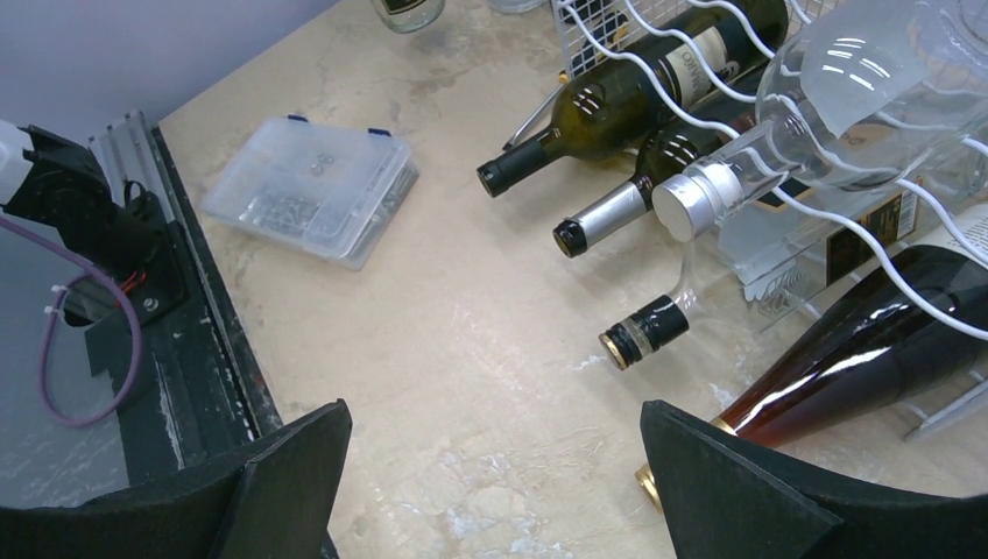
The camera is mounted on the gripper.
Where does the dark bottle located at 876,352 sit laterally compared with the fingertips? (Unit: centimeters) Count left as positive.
-21.2
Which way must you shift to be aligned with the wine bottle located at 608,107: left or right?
right
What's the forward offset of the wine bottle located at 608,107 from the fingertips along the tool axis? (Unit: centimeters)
31.9
